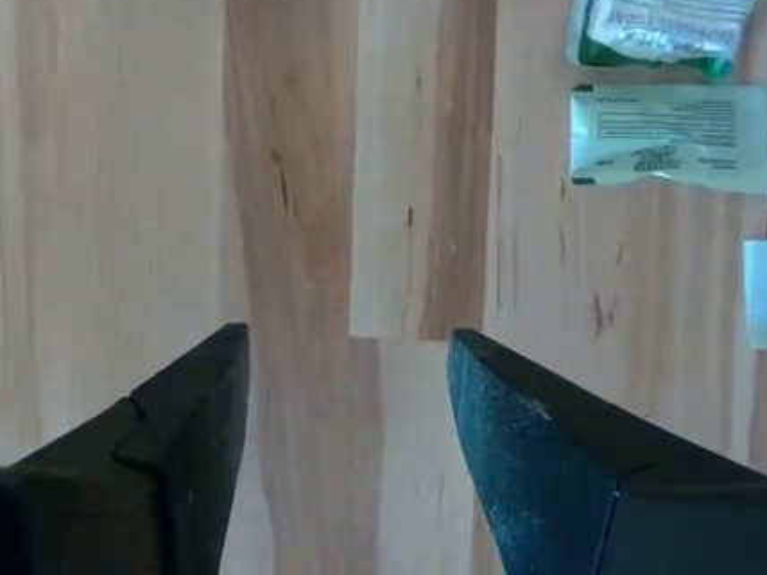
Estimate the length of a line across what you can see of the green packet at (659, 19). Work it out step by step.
Actual size ≈ 5.2 cm
Edge pixels: (575, 3), (741, 36)
Size in pixels = sqrt((741 - 575)^2 + (36 - 3)^2) = 169 px
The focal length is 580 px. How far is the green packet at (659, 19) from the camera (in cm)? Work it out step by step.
Depth = focal length * actual size / size in pixels = 580 * 5.2 / 169 = 17.8 cm
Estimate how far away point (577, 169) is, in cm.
18.6
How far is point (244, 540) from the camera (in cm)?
20.5
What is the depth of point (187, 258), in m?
0.199
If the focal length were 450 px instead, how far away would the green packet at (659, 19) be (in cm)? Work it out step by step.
Depth = focal length * actual size / size in pixels = 450 * 5.2 / 169 = 13.8 cm
